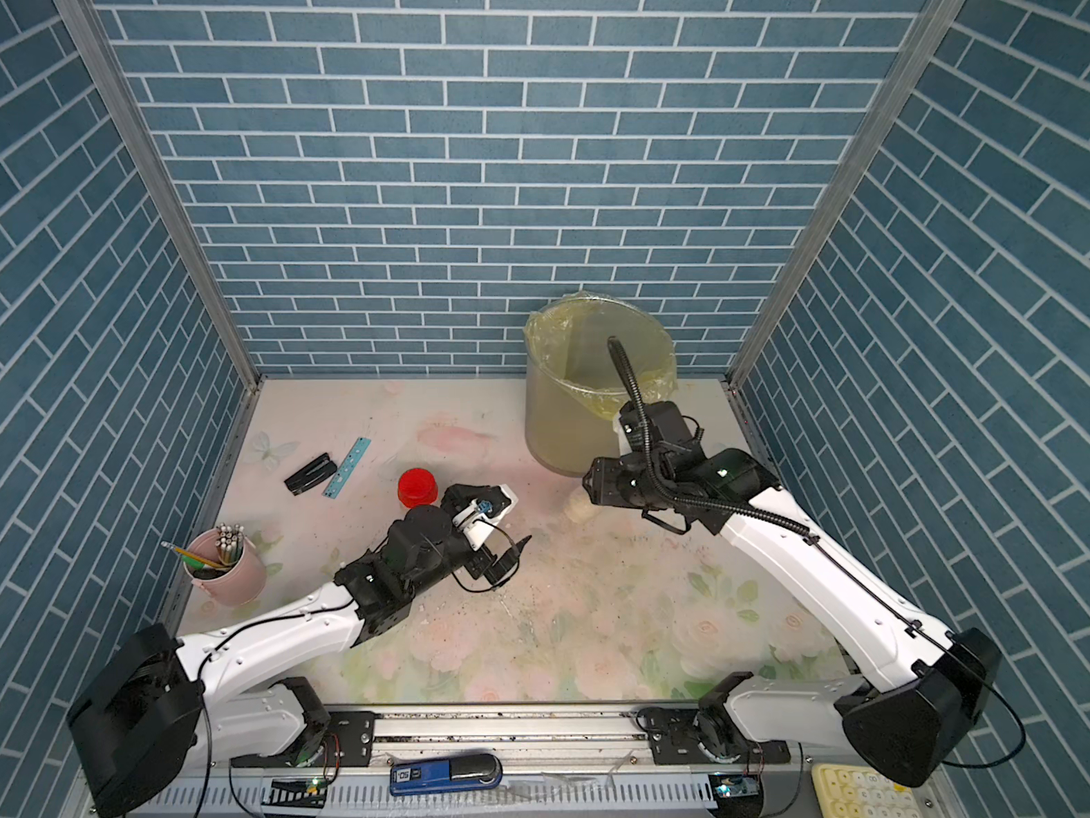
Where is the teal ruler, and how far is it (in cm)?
(350, 464), 107.4 cm
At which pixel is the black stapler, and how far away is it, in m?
(318, 469), 1.030 m
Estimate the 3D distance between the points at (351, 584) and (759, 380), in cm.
104.9
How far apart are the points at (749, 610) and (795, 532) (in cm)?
50.8
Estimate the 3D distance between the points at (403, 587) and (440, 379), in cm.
72.4
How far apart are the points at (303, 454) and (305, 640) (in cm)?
62.8
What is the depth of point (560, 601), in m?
0.89
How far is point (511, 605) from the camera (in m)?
0.89
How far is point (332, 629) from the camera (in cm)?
53.5
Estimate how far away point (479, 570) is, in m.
0.70
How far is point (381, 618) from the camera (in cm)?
58.3
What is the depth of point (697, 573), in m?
0.93
